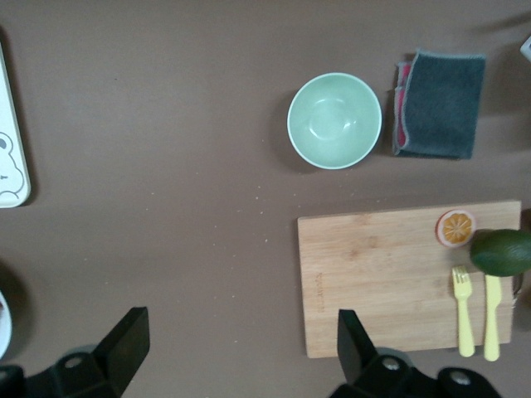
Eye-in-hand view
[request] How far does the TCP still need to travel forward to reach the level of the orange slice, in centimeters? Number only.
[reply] 30.3
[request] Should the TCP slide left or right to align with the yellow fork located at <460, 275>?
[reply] right
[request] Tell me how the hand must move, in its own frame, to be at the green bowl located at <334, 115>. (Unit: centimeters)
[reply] right: 10.6; up: 14.3; forward: 29.6
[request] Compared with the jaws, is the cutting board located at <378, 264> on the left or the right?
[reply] right
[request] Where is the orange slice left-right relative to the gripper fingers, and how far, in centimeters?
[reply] right: 29.2
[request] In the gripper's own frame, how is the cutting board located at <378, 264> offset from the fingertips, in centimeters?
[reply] right: 18.3; down: 7.6; forward: 31.6
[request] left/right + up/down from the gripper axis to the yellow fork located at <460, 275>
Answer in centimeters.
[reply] right: 30.6; down: 9.2
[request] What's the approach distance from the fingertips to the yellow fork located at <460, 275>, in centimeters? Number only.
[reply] 30.9
